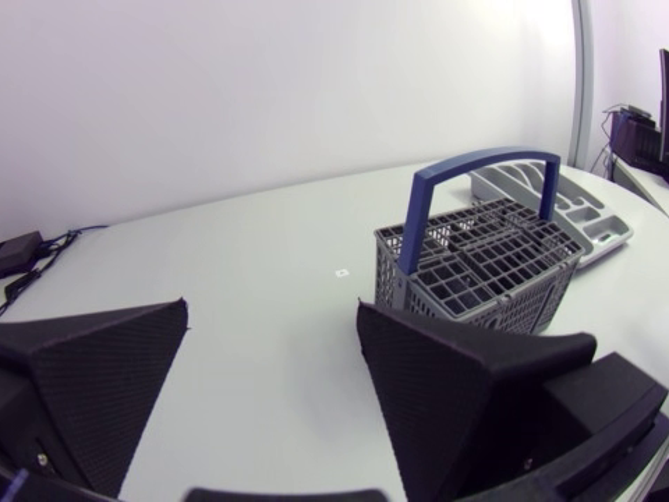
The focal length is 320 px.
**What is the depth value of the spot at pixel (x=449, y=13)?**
66.6 cm

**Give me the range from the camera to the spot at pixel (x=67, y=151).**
51.5 cm

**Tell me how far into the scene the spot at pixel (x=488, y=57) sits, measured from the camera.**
78.2 cm

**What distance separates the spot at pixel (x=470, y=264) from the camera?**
28.8 cm

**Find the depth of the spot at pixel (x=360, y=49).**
65.5 cm

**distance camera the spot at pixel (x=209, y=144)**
65.3 cm

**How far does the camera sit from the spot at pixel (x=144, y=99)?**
54.1 cm

